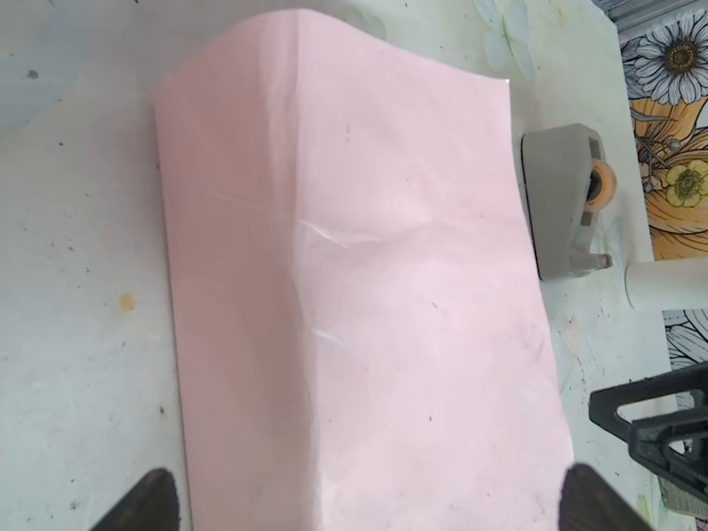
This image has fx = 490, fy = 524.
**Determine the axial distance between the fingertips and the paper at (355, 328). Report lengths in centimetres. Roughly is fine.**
6

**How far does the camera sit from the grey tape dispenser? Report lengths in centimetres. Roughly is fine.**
39

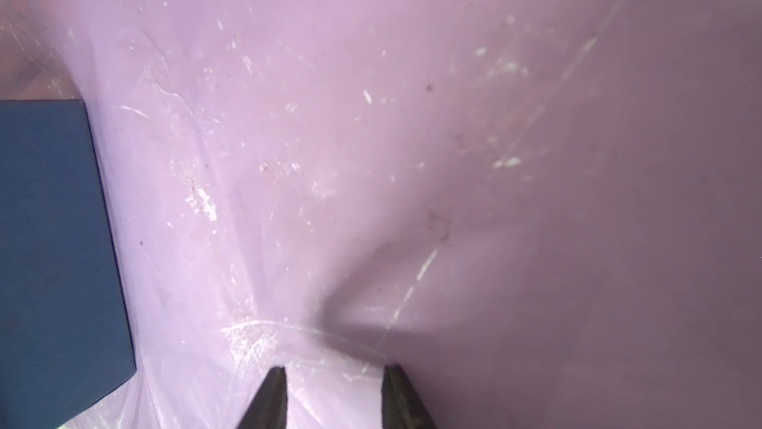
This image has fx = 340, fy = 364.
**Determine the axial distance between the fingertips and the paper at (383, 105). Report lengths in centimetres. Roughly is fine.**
2

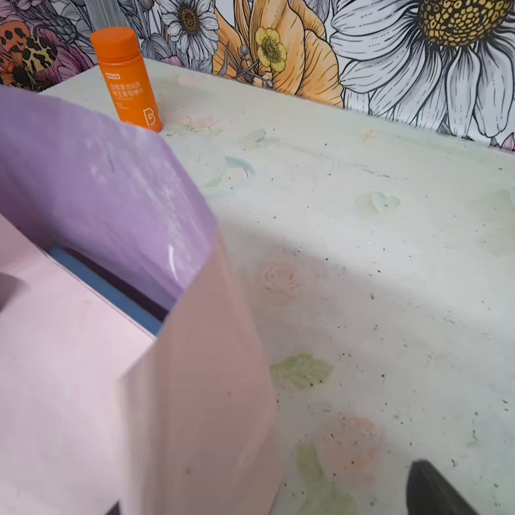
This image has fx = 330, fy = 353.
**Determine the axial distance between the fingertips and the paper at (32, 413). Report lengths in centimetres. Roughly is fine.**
2

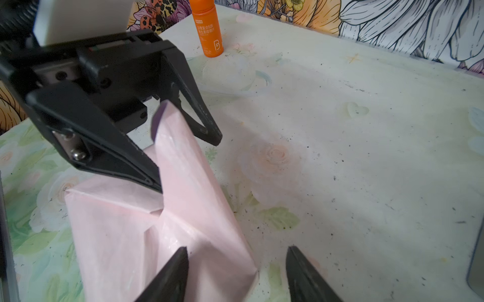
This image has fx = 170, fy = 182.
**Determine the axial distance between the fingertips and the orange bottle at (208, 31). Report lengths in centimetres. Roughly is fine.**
40

